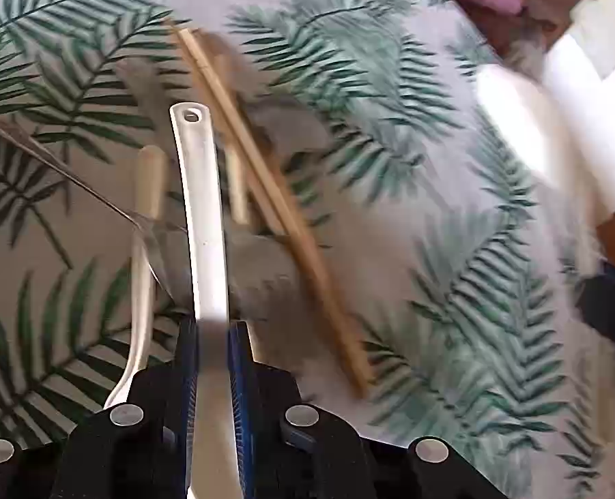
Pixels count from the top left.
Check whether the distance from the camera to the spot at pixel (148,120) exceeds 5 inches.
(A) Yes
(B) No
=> (A)
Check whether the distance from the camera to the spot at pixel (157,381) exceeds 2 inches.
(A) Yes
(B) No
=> (A)
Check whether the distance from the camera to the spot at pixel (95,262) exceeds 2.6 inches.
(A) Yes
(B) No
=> (A)
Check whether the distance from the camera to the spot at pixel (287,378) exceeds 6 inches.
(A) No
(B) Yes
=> (A)
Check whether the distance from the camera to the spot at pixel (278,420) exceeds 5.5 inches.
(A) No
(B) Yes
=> (A)
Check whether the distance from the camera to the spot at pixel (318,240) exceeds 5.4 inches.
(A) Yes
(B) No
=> (A)
